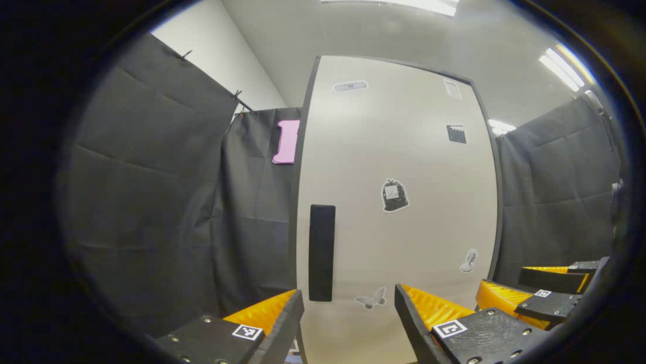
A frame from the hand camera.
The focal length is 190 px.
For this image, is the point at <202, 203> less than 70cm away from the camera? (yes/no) no
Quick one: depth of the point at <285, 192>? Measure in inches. about 39in
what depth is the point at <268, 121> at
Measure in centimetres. about 121cm
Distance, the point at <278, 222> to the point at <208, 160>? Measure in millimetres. about 606mm
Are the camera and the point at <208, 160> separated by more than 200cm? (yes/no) no
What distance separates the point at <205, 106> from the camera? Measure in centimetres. about 94cm
